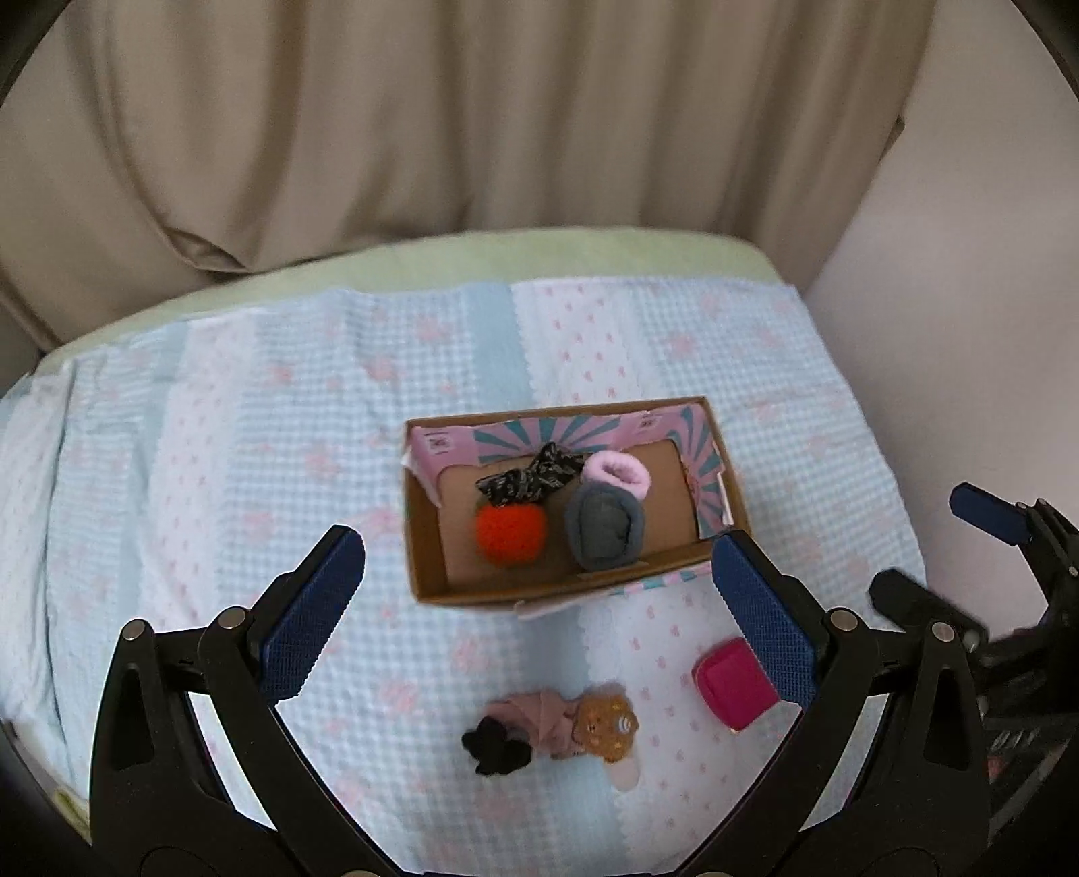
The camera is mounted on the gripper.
(1) If the red knitted ball were pushed directly away from the magenta soft block at (731, 684), would it move to the left or right in the image?
A: right
B: left
Solution: B
(2) Were the red knitted ball and the magenta soft block at (731, 684) swapped, would the camera then see the red knitted ball to the left or right of the magenta soft block at (731, 684)?
A: right
B: left
Solution: A
